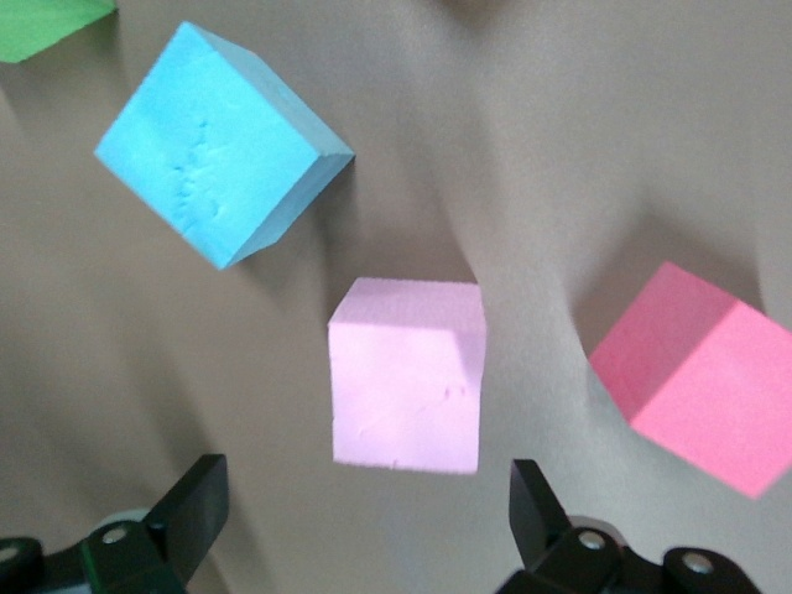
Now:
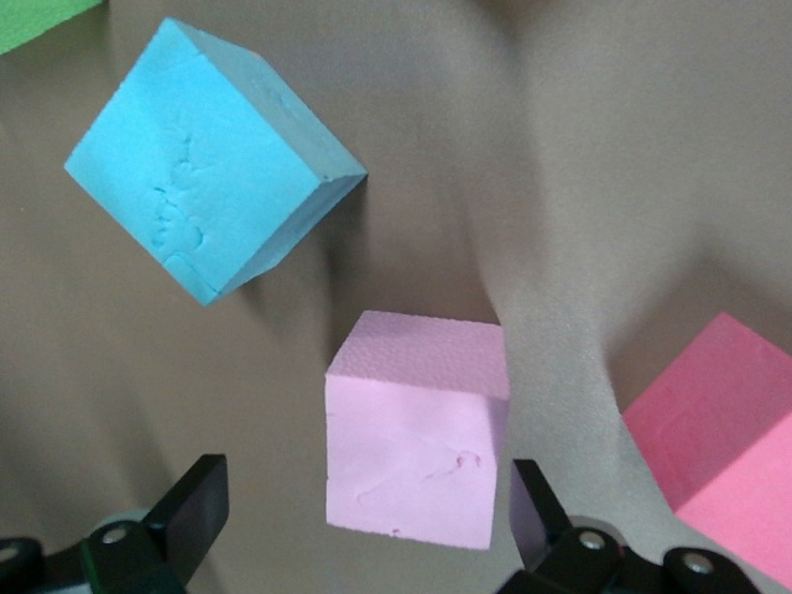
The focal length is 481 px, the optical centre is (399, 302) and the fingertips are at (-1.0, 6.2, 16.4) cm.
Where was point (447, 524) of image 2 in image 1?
[439, 451]
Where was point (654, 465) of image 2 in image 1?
[614, 393]
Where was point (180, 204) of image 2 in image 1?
[197, 181]
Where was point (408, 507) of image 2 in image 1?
[405, 439]
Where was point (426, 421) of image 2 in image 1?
[417, 359]
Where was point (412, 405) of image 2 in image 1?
[405, 345]
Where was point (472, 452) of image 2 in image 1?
[457, 384]
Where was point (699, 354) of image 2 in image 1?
[648, 297]
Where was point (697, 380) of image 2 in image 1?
[647, 318]
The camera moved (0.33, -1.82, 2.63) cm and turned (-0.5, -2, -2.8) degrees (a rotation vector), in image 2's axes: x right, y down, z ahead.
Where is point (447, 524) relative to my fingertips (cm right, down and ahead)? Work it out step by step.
Match in image 1: (439, 451)
Lens distortion: small
Corrected for the turn = (439, 451) rotated by (0.5, 2, 2.8) degrees = (449, 449)
Disparity in y = 449 - 524 = -75 px
Pixels from centre = 449 - 302 = 147 px
Depth = (focal length × move down - pixels from centre × move ahead) / disparity = (481 × (-1.82) - 147 × 2.63) / (-75) = (-875.42 - 386.61) / (-75) = -1262.03 / (-75) = 16.8 cm
Right of the camera = (x - centre x) × depth / focal length = (447 - 399) × 16.8 / 481 = 1.7 cm
Down from the camera = (y - centre y) × depth / focal length = (524 - 302) × 16.8 / 481 = 7.8 cm
From the fingertips = (right, down, depth) - fingertips = (1.7, 7.8, 16.8) - (-1.0, 6.2, 16.4) = (2.7, 1.6, 0.4) cm
Between the fingers? maybe
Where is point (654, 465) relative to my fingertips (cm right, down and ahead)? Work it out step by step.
Match in image 1: (614, 393)
Lens distortion: small
Corrected for the turn = (614, 393) rotated by (0.5, 2, 2.8) degrees = (629, 401)
Disparity in y = 401 - 465 = -64 px
Pixels from centre = 401 - 302 = 99 px
Depth = (focal length × move down - pixels from centre × move ahead) / disparity = (481 × (-1.82) - 99 × 2.63) / (-64) = (-875.42 - 260.37) / (-64) = -1135.79 / (-64) = 17.7 cm
Right of the camera = (x - centre x) × depth / focal length = (654 - 399) × 17.7 / 481 = 9.4 cm
Down from the camera = (y - centre y) × depth / focal length = (465 - 302) × 17.7 / 481 = 6.0 cm
From the fingertips = (right, down, depth) - fingertips = (9.4, 6.0, 17.7) - (-1.0, 6.2, 16.4) = (10.4, -0.2, 1.3) cm
Between the fingers? no
